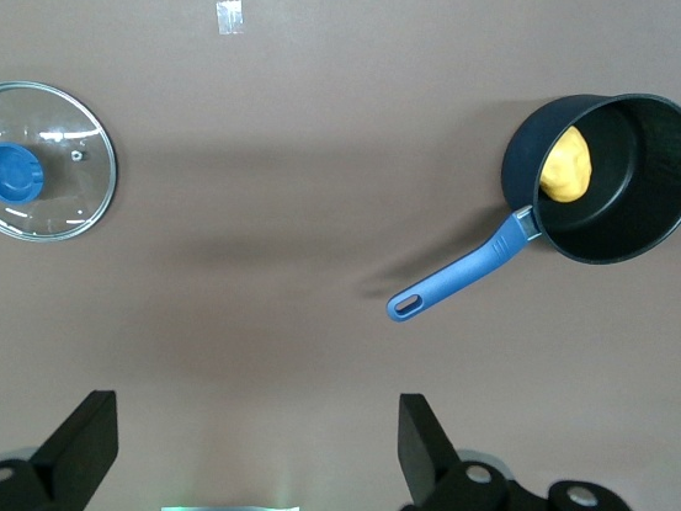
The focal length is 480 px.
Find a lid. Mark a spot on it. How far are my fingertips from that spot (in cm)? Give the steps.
Where the fingertips would meet: pixel (260, 401), depth ≈ 16.4 cm
Lid: pixel (31, 154), depth ≈ 45.0 cm
Forward = object depth - fingertip depth = 45.0 - 16.4 = 28.6 cm
Right of the fingertips ≈ -23.6 cm
Down from the fingertips ≈ -12.5 cm
Straight-line distance = √(forward² + right² + down²) = √(28.6² + (-23.6)² + (-12.5)²) = 39.1 cm
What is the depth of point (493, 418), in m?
0.644
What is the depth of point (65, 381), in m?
0.591
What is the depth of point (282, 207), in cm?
53.5
